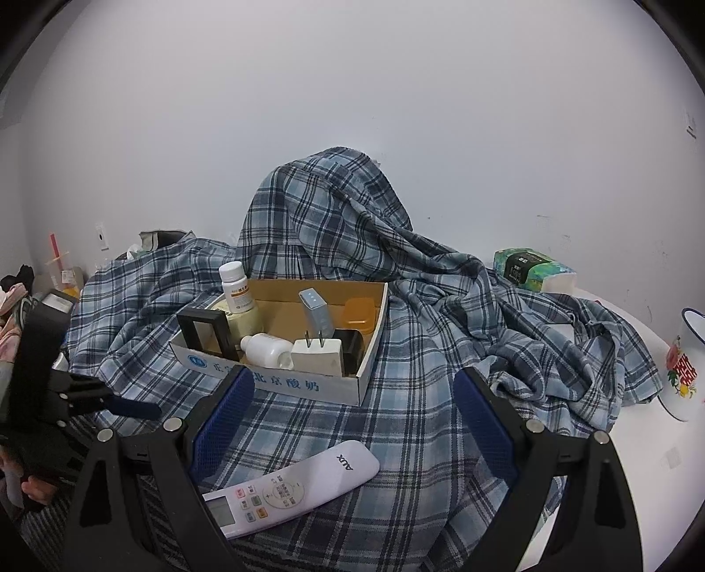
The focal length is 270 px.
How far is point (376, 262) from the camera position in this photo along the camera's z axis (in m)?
0.42

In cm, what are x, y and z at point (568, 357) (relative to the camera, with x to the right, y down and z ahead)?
(21.6, 6.3, 20.2)

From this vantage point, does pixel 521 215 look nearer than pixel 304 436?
No

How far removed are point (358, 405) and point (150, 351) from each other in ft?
1.01

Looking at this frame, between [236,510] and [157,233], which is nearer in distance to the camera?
[236,510]

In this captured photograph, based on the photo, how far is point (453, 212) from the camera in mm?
494

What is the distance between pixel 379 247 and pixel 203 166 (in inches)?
18.93

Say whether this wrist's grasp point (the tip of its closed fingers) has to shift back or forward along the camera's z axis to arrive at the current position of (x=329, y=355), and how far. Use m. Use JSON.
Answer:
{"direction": "forward", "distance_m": 0.109}

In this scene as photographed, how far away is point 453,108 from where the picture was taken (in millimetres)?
398

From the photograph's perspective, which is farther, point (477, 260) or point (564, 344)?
point (477, 260)

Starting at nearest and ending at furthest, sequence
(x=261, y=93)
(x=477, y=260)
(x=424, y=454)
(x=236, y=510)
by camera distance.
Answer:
1. (x=236, y=510)
2. (x=424, y=454)
3. (x=477, y=260)
4. (x=261, y=93)

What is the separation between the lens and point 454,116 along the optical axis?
1.330 feet

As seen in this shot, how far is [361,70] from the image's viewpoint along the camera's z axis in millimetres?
390

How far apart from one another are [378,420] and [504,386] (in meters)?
0.12

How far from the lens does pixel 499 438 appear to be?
6.6 cm

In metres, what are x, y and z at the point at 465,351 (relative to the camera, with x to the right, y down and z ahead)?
(0.128, 0.064, 0.281)

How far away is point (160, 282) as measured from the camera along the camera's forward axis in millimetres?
415

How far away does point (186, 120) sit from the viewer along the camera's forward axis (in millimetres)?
479

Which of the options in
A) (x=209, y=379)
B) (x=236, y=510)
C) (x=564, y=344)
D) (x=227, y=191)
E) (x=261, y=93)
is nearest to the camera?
(x=236, y=510)

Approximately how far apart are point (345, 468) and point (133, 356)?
32.1 cm

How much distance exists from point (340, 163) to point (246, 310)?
248 mm

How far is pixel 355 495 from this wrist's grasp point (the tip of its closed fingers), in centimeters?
11.3

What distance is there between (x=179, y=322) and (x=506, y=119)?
25.20 inches

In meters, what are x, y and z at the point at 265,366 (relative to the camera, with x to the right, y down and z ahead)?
(-0.083, 0.070, 0.246)

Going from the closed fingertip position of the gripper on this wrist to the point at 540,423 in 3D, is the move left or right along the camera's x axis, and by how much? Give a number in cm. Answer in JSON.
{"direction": "right", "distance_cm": 5.8}

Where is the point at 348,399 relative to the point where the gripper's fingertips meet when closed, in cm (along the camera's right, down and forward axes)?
(-0.4, 5.9, 10.4)

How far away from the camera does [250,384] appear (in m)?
0.10
